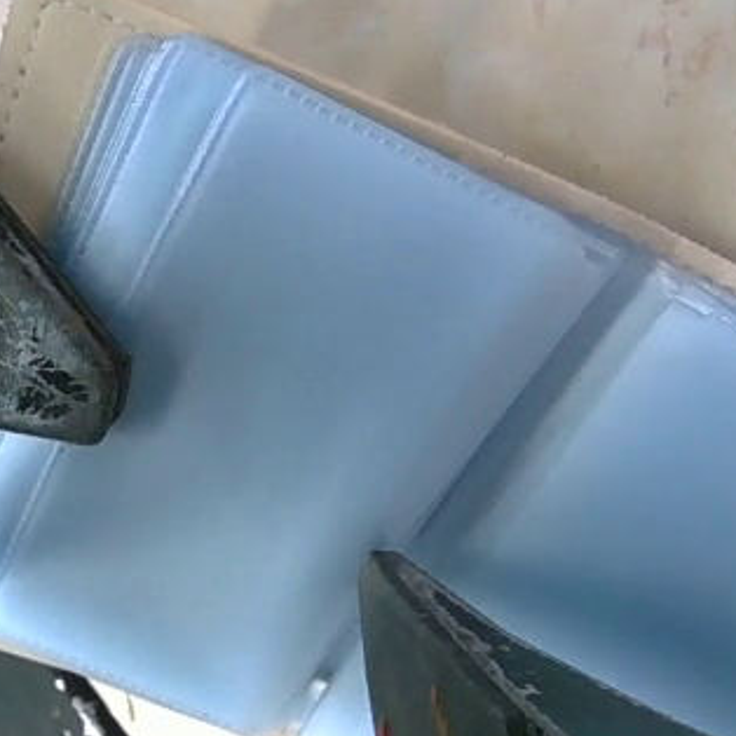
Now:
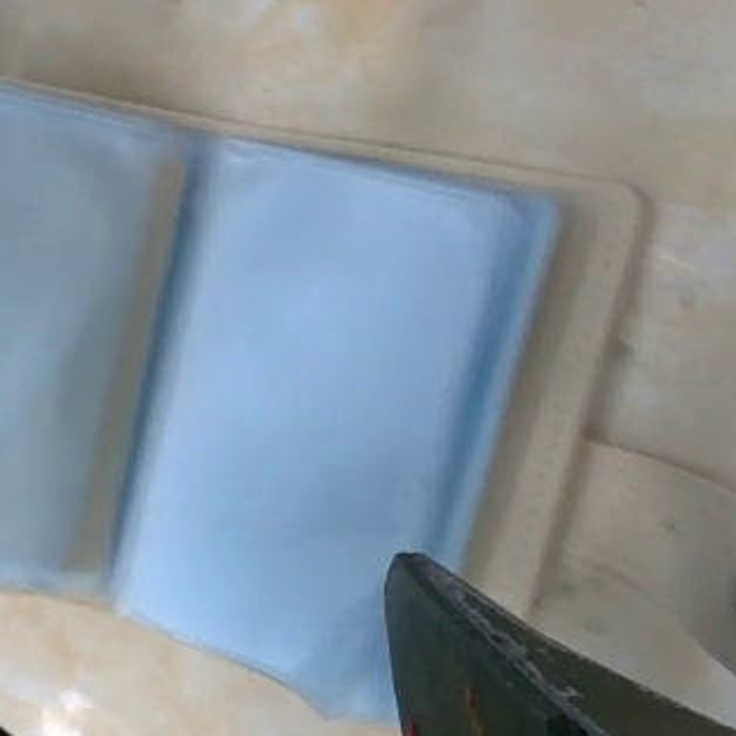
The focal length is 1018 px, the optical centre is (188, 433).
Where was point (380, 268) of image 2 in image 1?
out of view
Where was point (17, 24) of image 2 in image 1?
[438, 57]
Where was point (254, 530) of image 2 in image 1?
out of view
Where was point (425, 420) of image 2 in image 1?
out of view
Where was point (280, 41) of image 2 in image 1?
out of view
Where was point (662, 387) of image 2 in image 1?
out of view
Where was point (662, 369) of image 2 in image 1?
out of view
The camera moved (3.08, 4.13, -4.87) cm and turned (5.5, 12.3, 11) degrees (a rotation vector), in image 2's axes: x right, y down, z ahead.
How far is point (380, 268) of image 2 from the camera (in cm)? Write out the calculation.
Same point in image 1: out of view, so can't triangulate
Estimated depth ≈ 17.4 cm
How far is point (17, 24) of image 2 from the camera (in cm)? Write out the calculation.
Same point in image 1: (438, 57)
Lens distortion: small
Corrected for the turn = (438, 57) rotated by (-5.5, -12.3, -11) degrees = (149, 153)
Shift in x = 149 - 17 = 132 px
Pixels from centre = 149 - 188 = -39 px
Depth = (focal length × move right - pixels from centre × move ahead) / shift = (1018 × 3.08 - (-39) × (-4.87)) / 132 = (3135.44 - 189.93) / 132 = 2945.51 / 132 = 22.3 cm
